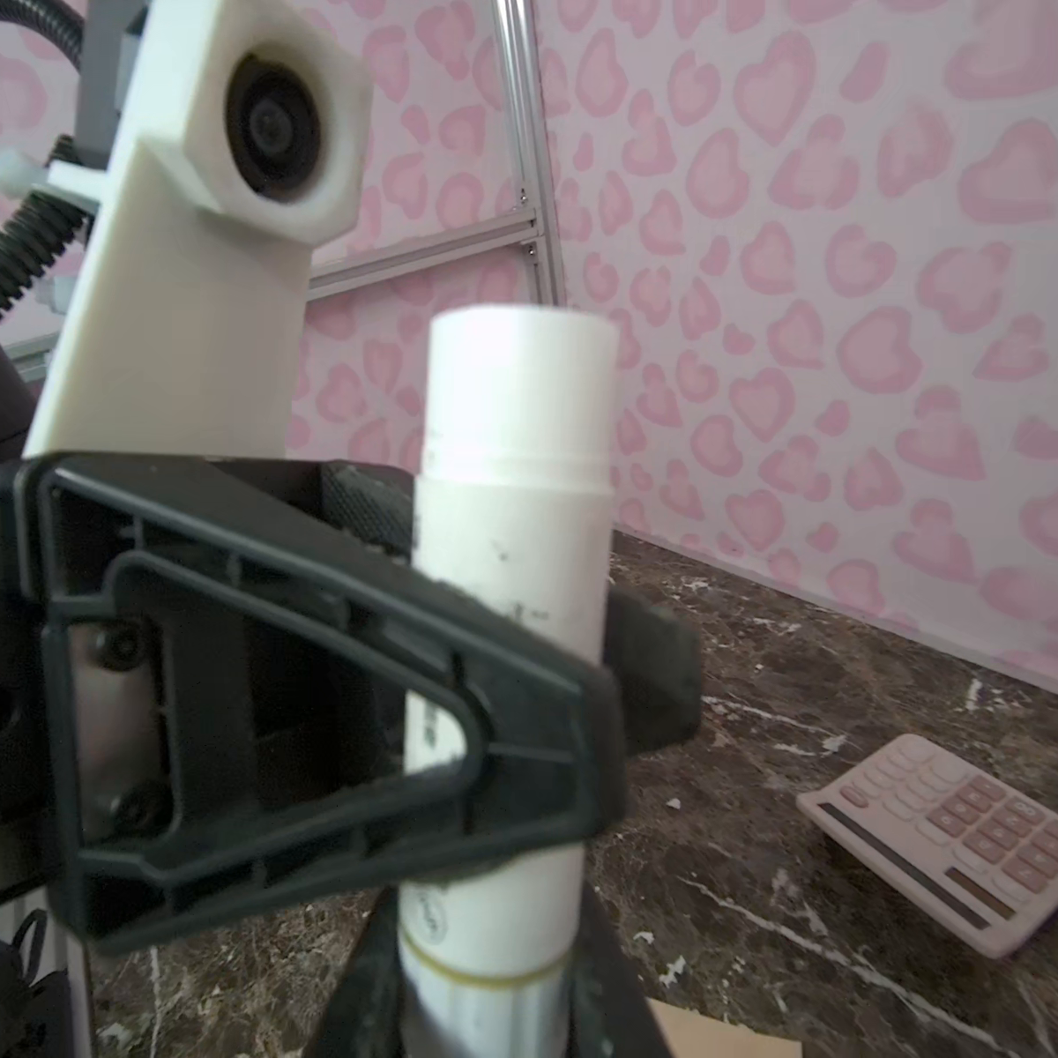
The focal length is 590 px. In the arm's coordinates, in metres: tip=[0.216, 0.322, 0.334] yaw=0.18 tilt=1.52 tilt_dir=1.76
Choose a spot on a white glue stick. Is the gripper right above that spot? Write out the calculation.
White glue stick: at (514, 482)
Where the gripper would land: (470, 869)
Gap right in the image ≈ 0.019 m
Gap up in the image ≈ 0.003 m
Image right, in the arm's axes = (cos(yaw), sin(yaw)) = (cos(0.18), sin(0.18)) = (0.984, 0.179)
Image up, in the arm's axes = (-sin(yaw), cos(yaw)) = (-0.179, 0.984)
Move = gap right × image right + gap up × image up = 0.019 × (0.984, 0.179) + 0.003 × (-0.179, 0.984) = (0.018, 0.006) m
Target = tip + move = (0.216, 0.322) + (0.018, 0.006) = (0.234, 0.328) m
Length of the move = √(0.018² + 0.006²) = 0.019 m
Lined up (within 0.02 m)? 0.019 < 0.02, so yes
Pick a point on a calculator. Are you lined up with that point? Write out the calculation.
Calculator: at (985, 857)
Where the gripper would land: (470, 869)
Gap right in the image ≈ 0.255 m
Gap up in the image ≈ 0.164 m
Image right, in the arm's axes = (cos(yaw), sin(yaw)) = (cos(0.18), sin(0.18)) = (0.984, 0.179)
Image up, in the arm's axes = (-sin(yaw), cos(yaw)) = (-0.179, 0.984)
Move = gap right × image right + gap up × image up = 0.255 × (0.984, 0.179) + 0.164 × (-0.179, 0.984) = (0.222, 0.207) m
Target = tip + move = (0.216, 0.322) + (0.222, 0.207) = (0.438, 0.529) m
Length of the move = √(0.222² + 0.207²) = 0.304 m
Lined up (within 0.02 m)? 0.304 ≥ 0.02, so no
